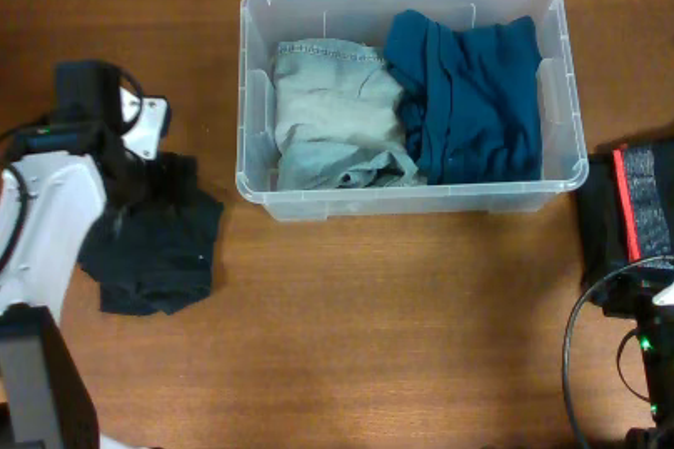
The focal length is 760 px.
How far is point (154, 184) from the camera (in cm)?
79.3
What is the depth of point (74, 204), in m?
0.565
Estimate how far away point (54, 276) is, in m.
0.508
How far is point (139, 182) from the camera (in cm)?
74.8
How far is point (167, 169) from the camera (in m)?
0.795
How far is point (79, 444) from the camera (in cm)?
46.2
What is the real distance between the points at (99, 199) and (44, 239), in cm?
9.5
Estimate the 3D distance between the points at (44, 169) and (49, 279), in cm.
11.3
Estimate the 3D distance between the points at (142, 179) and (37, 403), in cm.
34.4
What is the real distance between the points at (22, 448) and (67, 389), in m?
0.039
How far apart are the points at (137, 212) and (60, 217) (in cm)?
25.1
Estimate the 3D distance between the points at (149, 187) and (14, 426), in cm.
36.6
